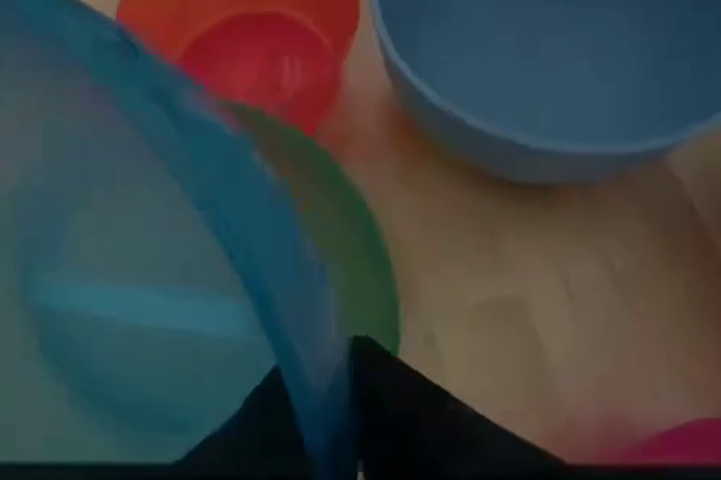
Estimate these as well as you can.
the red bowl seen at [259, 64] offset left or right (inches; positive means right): -1.2
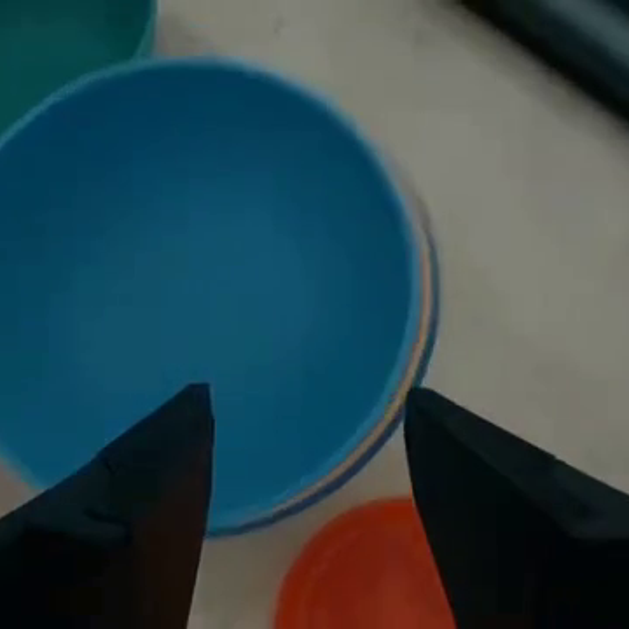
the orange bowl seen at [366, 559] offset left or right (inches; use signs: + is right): 1.6
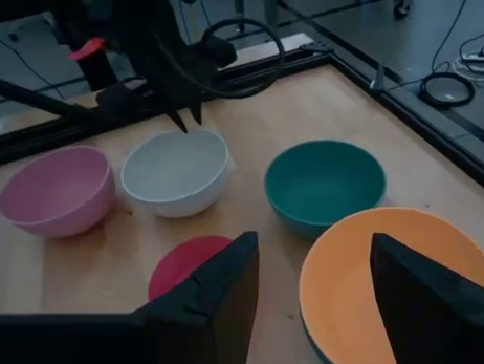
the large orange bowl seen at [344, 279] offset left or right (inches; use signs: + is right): 2.2
